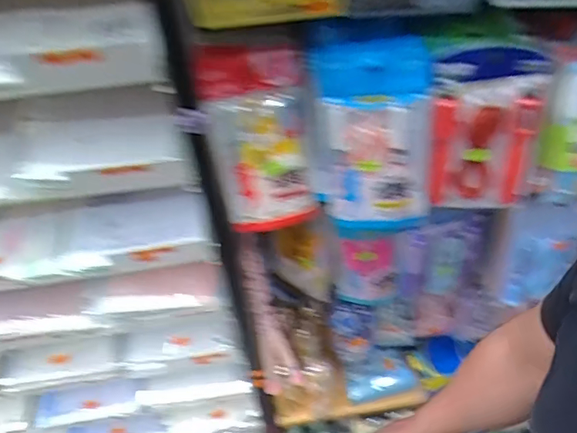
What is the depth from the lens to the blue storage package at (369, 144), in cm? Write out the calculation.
Edge pixels: (367, 40), (390, 229)
True span parallel to the image plane: about 29.0 cm
Span in pixels = sqrt((390 - 367)^2 + (229 - 40)^2) = 190 px
Focal length: about 480 px
Depth = focal length * true span / span in pixels = 480 * 29.0 / 190 = 73.3 cm
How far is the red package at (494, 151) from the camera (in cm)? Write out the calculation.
Edge pixels: (431, 150), (533, 150)
True span parallel to the image plane: about 15.6 cm
Span in pixels = 533 - 431 = 102 px
Depth = focal length * true span / span in pixels = 480 * 15.6 / 102 = 73.4 cm
